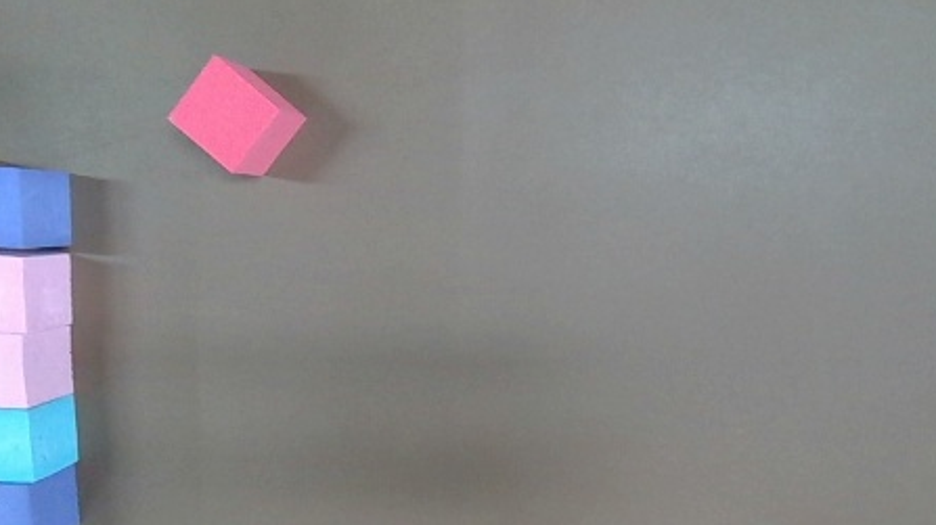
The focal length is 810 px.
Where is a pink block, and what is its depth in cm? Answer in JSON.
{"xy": [239, 120], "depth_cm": 58.3}
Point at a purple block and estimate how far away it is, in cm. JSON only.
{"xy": [11, 517], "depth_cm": 64.4}
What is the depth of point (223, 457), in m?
0.696
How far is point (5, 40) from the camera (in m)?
0.634
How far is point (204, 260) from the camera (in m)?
0.665
